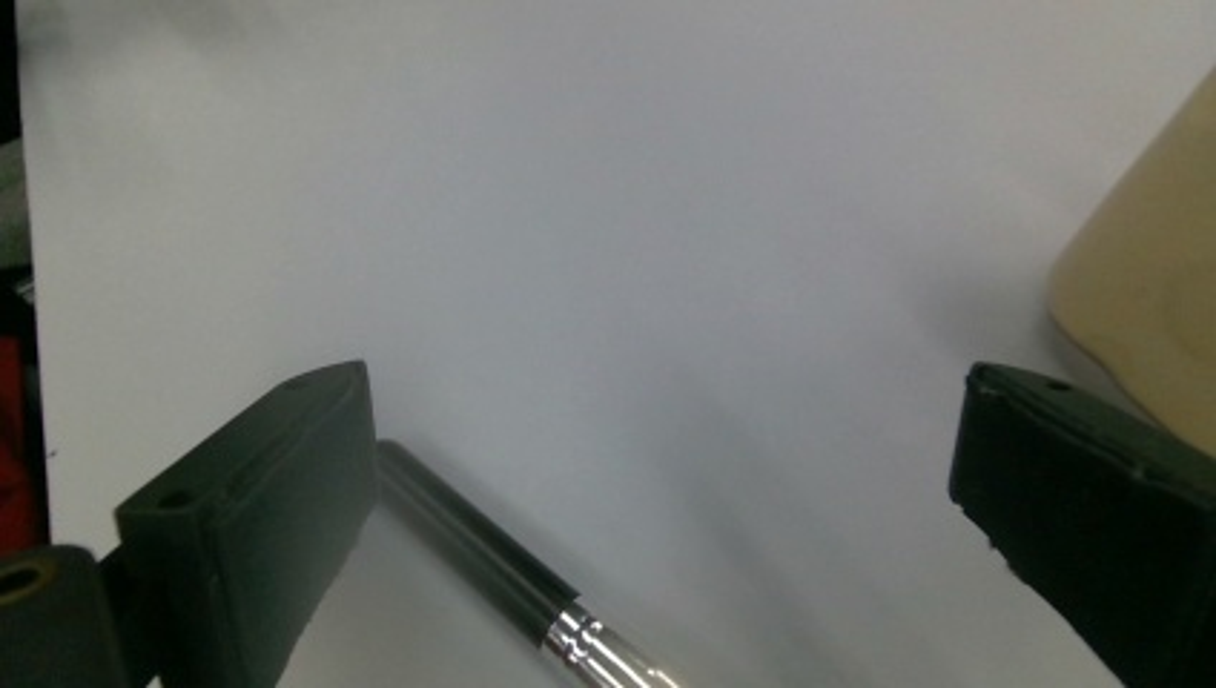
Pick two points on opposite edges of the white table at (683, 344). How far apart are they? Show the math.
True span ≈ 36.1 cm
Edges: (41, 344), (1071, 344)
Span in pixels = 1071 - 41 = 1030 px
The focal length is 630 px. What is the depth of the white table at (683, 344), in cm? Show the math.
Depth = focal length × true span / span in pixels = 630 × 36.1 / 1030 = 22.1 cm
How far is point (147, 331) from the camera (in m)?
0.234
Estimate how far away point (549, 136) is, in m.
0.261
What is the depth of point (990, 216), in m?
0.216
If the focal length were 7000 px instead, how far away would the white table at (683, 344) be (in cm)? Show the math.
Depth = focal length × true span / span in pixels = 7000 × 36.1 / 1030 = 245.3 cm
